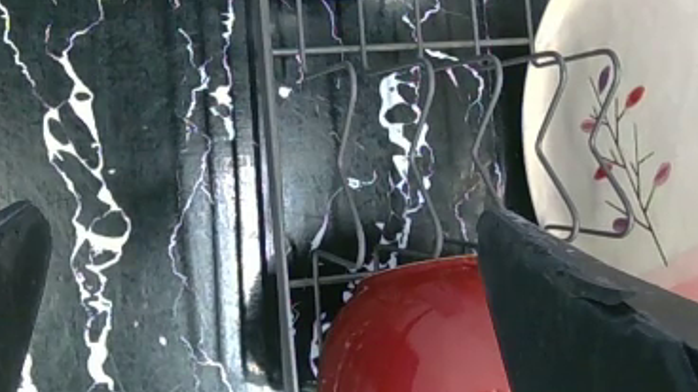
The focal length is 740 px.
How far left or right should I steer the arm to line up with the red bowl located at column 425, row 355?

right by 0.055 meters

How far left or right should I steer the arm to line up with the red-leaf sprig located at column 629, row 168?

right by 0.159 meters

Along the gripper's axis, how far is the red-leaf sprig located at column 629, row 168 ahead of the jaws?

0.118 meters

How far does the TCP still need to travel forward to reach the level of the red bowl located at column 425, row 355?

0.025 meters

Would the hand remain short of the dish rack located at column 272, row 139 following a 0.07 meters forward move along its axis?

yes

